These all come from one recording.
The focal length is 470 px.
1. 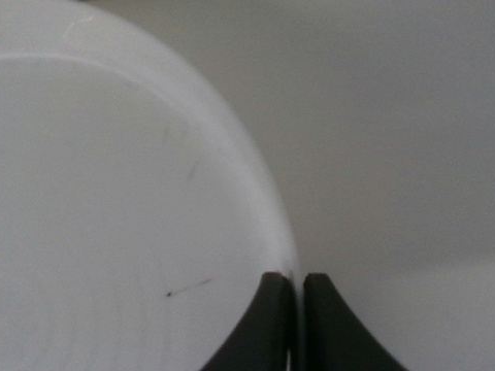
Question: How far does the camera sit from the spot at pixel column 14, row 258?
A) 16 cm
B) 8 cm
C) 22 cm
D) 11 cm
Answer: A

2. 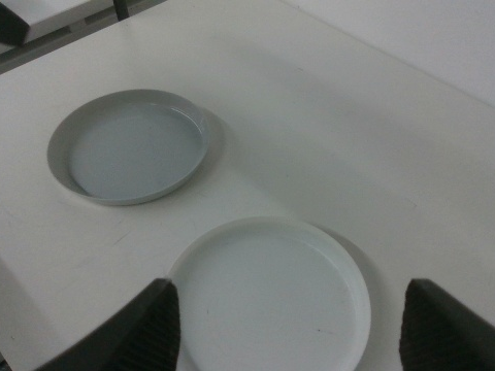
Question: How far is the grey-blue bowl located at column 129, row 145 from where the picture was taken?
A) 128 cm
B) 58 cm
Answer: B

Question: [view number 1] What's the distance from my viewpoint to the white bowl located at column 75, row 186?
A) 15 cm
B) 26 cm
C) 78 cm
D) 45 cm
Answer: A

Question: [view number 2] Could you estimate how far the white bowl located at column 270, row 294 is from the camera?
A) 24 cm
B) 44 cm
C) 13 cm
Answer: B

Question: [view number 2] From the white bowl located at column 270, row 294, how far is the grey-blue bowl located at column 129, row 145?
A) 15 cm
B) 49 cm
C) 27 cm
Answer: C

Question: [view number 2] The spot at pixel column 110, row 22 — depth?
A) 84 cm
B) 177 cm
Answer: A

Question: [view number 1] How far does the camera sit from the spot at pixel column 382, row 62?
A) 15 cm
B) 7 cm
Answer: A

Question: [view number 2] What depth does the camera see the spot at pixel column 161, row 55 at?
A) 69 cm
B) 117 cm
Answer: A

